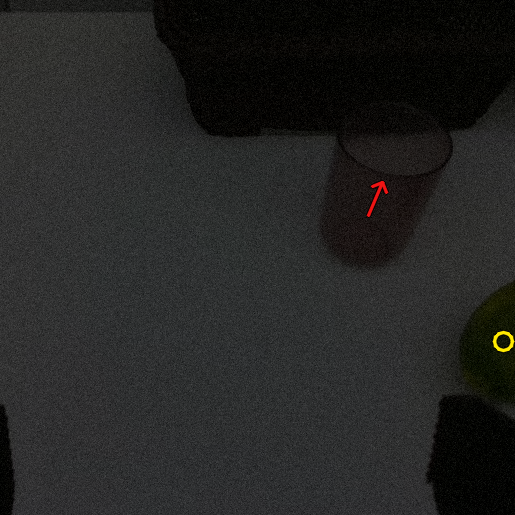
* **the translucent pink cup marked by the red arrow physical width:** 6.3 centimeters
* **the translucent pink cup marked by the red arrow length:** 10.8 centimeters
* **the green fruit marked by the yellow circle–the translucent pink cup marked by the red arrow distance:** 10.7 centimeters
